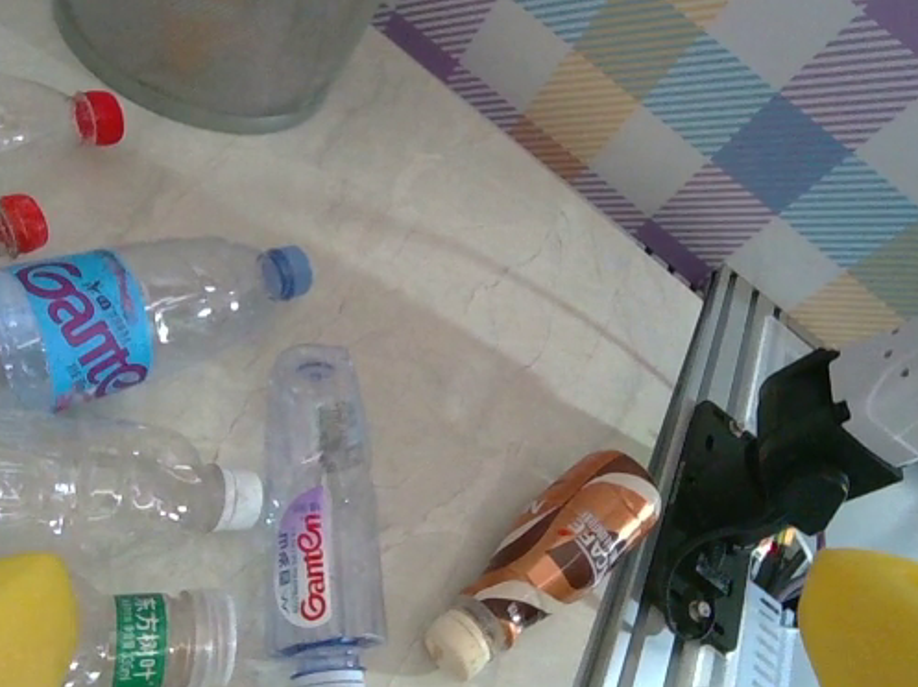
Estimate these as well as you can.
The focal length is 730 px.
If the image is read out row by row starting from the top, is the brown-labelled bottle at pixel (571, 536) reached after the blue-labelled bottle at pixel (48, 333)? Yes
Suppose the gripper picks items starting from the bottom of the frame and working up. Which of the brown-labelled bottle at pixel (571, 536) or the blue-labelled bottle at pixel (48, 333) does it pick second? The blue-labelled bottle
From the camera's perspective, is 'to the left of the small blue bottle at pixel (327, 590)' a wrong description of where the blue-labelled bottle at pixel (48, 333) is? No
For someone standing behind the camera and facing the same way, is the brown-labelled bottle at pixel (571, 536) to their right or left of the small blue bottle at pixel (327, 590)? Right
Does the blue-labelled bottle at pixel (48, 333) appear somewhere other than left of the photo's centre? No
